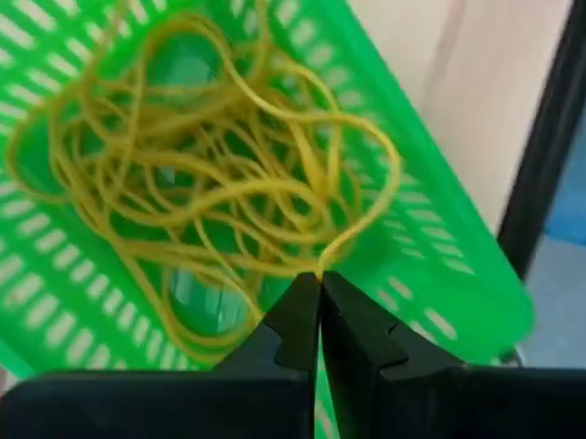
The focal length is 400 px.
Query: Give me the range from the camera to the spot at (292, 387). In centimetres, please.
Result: Close to 3.5 cm.
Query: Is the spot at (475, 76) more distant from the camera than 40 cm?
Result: no
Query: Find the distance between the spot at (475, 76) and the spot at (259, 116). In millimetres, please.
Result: About 90 mm.
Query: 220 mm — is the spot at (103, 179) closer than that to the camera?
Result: yes
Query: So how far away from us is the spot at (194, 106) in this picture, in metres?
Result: Approximately 0.130 m.
